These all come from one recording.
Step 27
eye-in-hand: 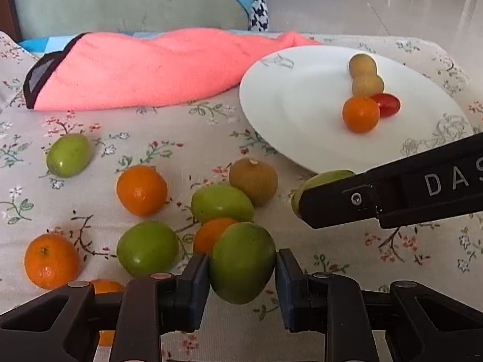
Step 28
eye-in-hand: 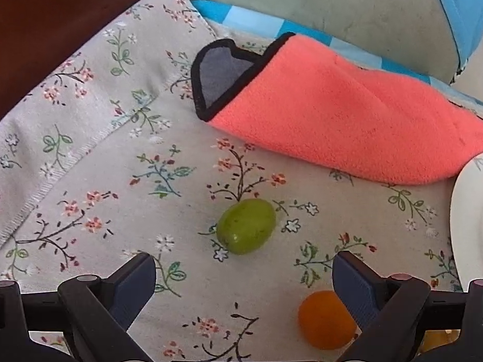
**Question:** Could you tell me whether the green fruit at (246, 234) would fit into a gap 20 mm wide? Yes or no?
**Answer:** No.

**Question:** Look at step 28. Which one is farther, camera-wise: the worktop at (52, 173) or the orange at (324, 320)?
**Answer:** worktop

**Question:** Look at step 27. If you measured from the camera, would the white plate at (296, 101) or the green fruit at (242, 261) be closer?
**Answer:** green fruit

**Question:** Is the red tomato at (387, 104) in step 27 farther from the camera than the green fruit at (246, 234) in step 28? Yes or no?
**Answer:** Yes.

